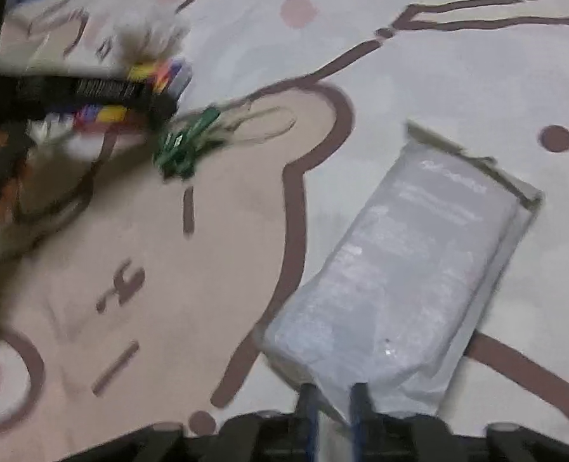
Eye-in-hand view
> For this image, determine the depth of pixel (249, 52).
353 millimetres
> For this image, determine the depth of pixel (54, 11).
561 millimetres
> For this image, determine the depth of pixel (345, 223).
242 millimetres
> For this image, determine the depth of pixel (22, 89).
229 millimetres
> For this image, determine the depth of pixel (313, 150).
275 millimetres
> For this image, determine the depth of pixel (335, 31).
335 millimetres
